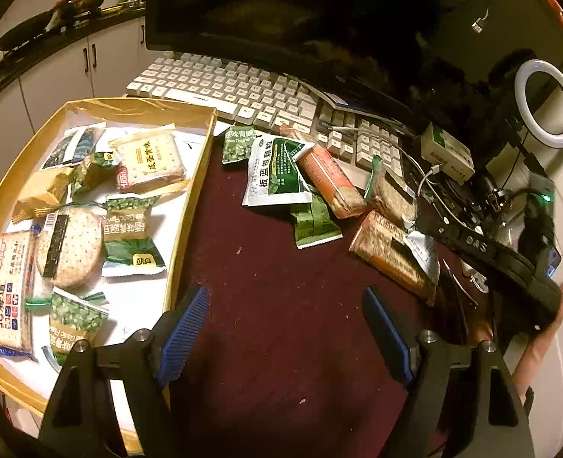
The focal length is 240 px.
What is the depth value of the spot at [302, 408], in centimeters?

Roughly 13.5 cm.

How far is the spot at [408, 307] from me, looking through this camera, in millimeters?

Roughly 206 mm.

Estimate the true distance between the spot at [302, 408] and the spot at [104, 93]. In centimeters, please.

Roughly 135.6 cm.

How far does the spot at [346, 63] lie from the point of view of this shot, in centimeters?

Roughly 28.2 cm.

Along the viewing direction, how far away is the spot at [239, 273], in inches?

Roughly 7.2 in.

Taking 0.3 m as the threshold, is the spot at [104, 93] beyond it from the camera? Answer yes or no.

Yes.

